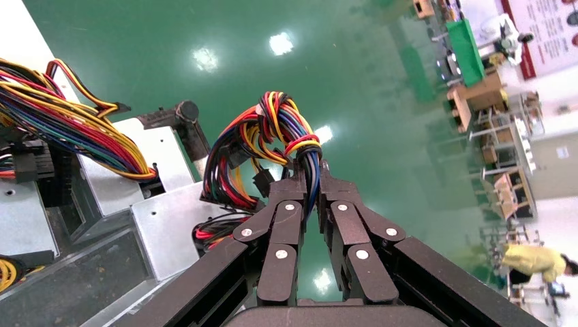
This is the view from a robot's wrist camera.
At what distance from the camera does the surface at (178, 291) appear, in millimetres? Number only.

77

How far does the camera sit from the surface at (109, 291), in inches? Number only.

13.2

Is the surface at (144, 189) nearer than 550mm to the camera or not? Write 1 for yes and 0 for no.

1

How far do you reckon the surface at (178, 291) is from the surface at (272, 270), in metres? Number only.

0.025

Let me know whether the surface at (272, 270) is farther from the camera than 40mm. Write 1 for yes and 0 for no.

1

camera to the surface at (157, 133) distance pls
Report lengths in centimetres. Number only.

29.3

